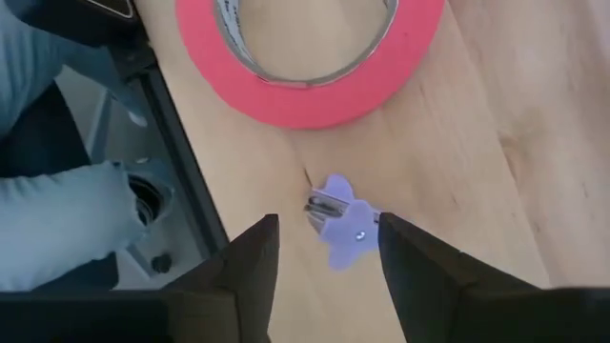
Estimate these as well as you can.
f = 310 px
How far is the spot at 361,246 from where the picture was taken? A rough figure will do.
13 centimetres

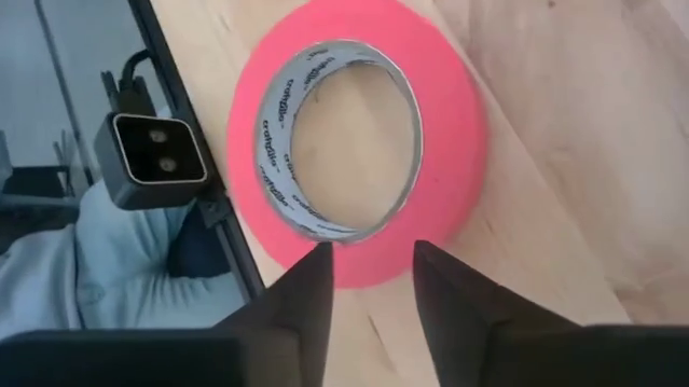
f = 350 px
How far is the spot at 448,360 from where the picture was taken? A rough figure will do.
8 centimetres

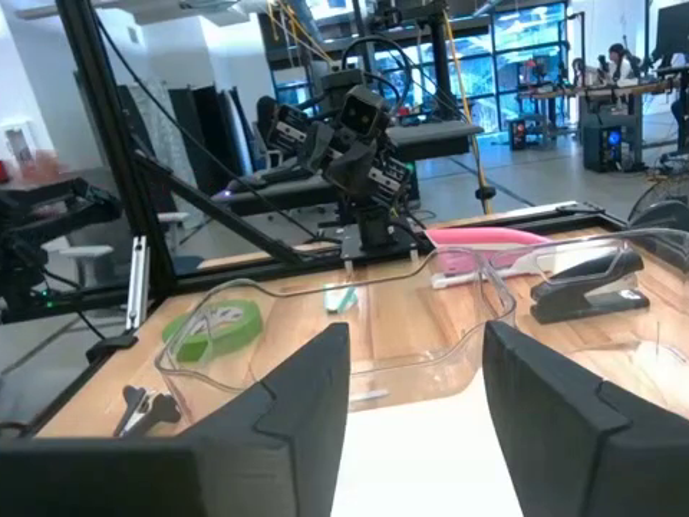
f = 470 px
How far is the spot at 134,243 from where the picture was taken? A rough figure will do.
75 centimetres

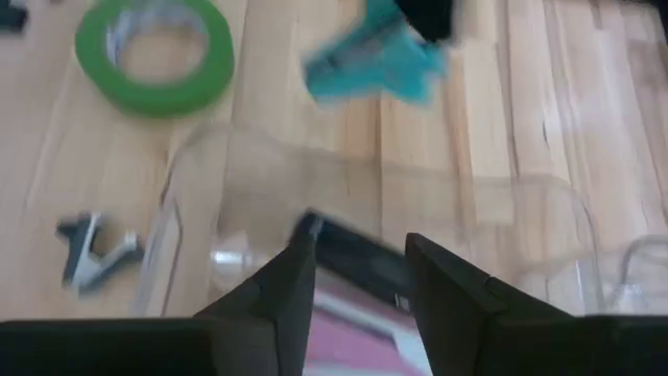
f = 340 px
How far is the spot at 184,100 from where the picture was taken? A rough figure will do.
28 centimetres

